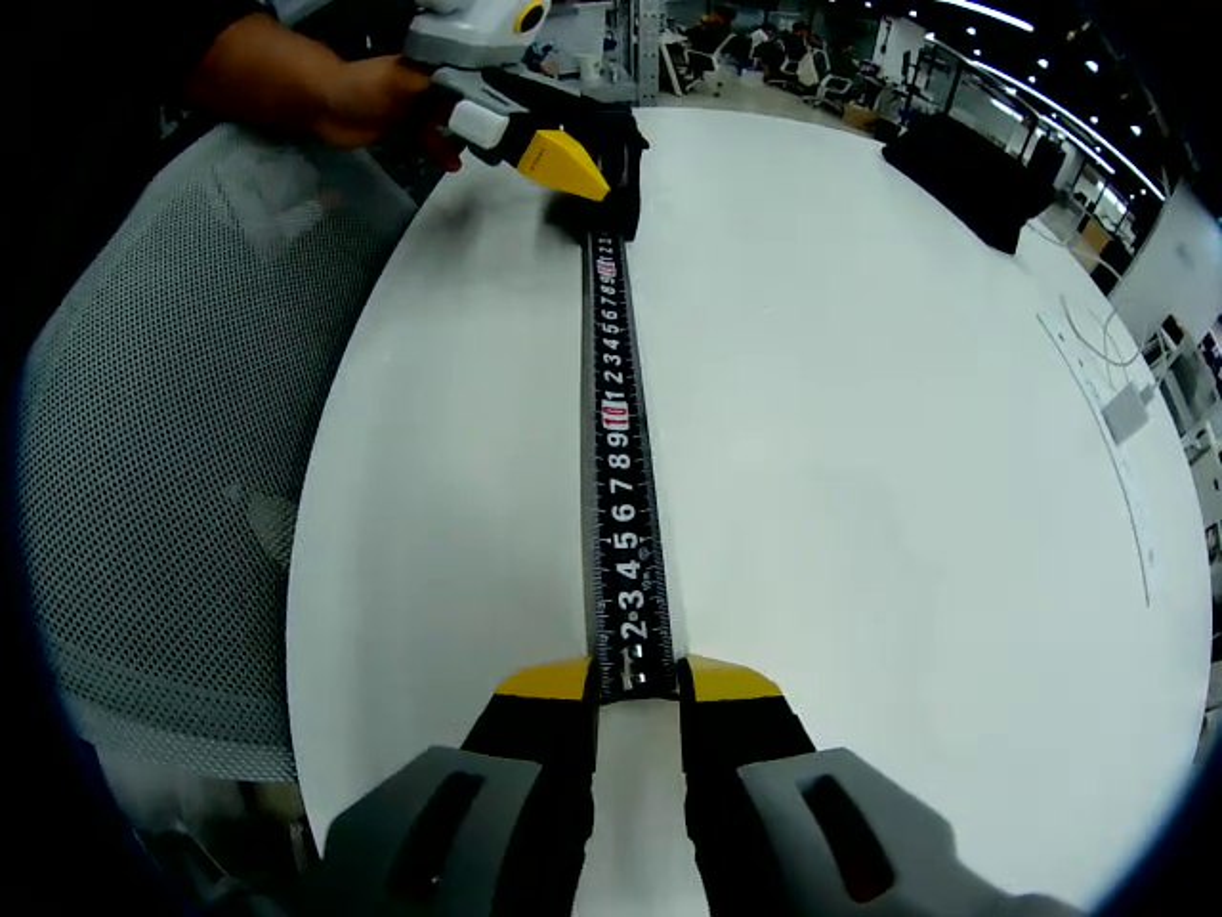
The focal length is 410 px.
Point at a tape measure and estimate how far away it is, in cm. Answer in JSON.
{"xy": [634, 654], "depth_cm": 11.2}
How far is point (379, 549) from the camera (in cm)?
14.6
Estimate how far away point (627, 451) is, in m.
0.146
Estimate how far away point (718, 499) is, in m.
0.153
